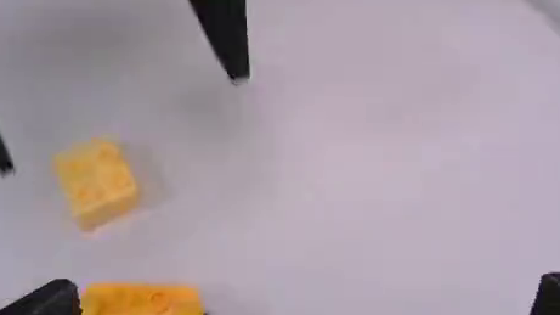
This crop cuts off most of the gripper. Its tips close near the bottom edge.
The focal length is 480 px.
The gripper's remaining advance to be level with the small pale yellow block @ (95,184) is 13.2 centimetres.
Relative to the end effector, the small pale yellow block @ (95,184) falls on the left.
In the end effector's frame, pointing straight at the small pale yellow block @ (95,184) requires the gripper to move down.
